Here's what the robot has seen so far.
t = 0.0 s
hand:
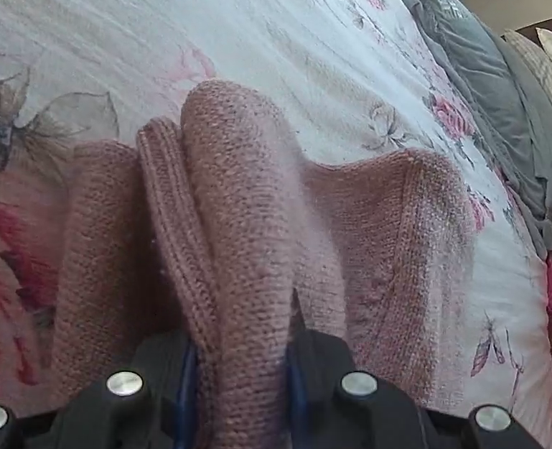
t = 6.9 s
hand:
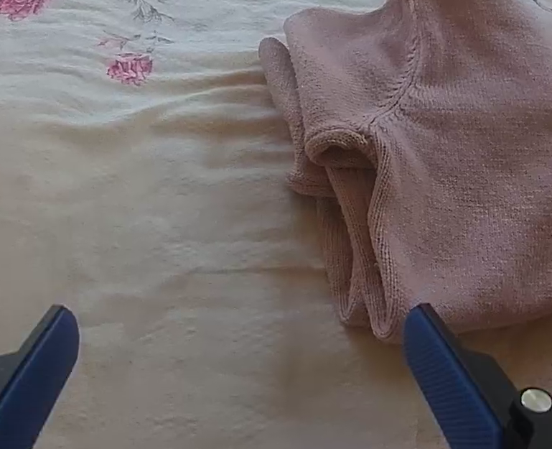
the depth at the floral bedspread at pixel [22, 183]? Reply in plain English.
I'd estimate 0.25 m.
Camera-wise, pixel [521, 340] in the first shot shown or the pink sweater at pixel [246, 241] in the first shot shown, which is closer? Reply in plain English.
The pink sweater at pixel [246, 241] in the first shot shown, I think.
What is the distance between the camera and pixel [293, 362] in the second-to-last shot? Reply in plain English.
Depth: 0.10 m.
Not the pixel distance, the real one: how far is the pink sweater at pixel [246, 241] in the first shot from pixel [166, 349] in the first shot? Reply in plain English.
It's about 0.04 m.
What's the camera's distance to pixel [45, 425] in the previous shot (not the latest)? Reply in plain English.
Depth: 0.07 m.
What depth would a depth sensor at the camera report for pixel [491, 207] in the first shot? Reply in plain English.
I'd estimate 0.60 m.
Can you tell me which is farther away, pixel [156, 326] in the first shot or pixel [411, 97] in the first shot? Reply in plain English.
It would be pixel [411, 97] in the first shot.
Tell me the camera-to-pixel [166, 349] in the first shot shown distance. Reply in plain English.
It's roughly 0.10 m from the lens.
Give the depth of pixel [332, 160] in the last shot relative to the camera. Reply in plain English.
Around 0.26 m.
